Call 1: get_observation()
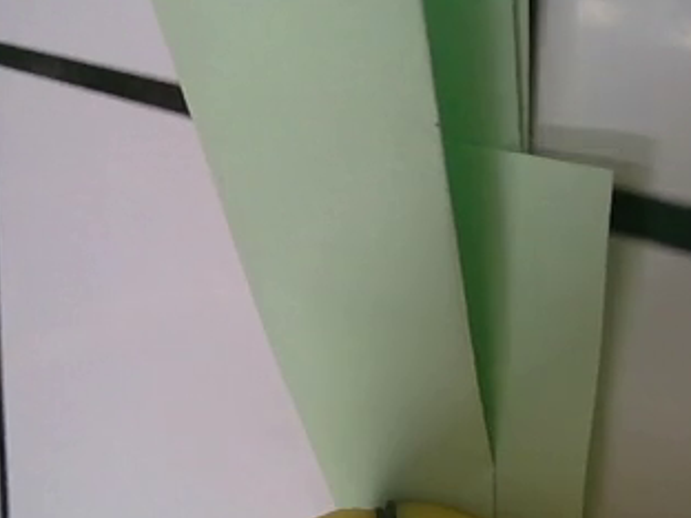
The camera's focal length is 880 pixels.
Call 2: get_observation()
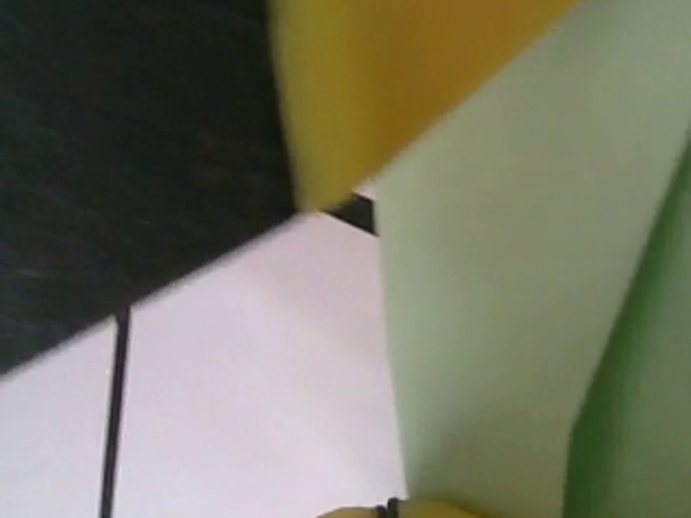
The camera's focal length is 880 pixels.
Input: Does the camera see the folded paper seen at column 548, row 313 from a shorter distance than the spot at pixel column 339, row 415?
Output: yes
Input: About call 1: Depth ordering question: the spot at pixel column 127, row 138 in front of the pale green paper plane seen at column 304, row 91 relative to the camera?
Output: no
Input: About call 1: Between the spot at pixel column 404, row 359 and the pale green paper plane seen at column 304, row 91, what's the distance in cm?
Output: 2.9 centimetres
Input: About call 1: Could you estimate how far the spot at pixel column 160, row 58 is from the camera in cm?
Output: 11.1 centimetres
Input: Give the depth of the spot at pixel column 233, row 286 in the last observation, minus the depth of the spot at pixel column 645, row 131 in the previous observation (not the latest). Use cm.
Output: 5.2 centimetres
